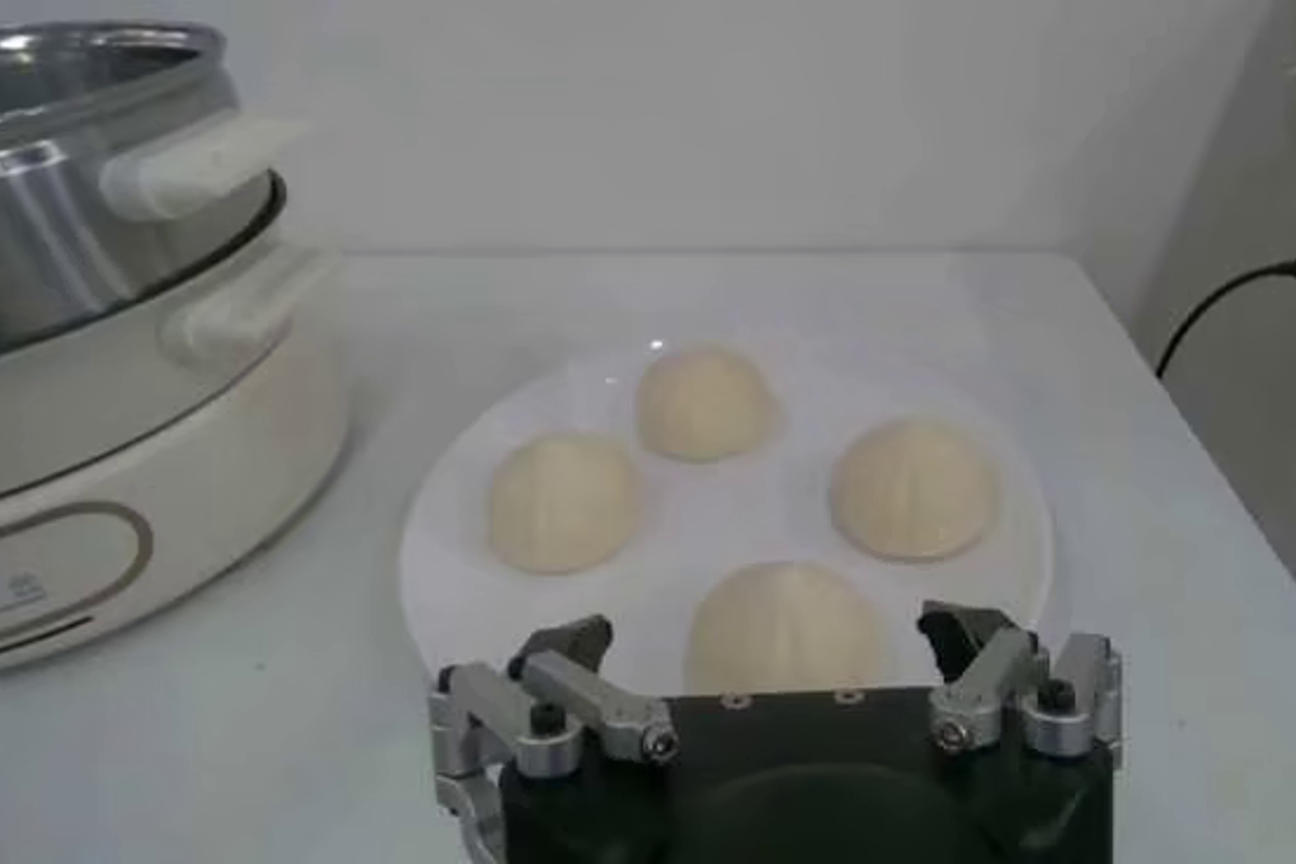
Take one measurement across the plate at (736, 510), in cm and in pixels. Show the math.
Actual size ≈ 32.1 cm
Opposite edges: (407, 524), (1043, 500)
Apparent size = √((1043 − 407)² + (524 − 500)²) = 636 px
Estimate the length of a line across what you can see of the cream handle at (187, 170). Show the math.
Actual size ≈ 9.0 cm
Opposite edges: (108, 201), (303, 126)
Apparent size = √((303 − 108)² + (201 − 126)²) = 209 px
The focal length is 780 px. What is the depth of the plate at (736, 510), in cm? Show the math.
Distance from the camera = focal length × actual size / apparent size = 780 × 32.1 / 636 = 39.4 cm
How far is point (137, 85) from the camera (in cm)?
31.1
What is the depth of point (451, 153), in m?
0.652
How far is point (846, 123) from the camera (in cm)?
61.6
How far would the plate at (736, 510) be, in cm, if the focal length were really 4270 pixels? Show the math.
Distance from the camera = focal length × actual size / apparent size = 4270 × 32.1 / 636 = 215.5 cm
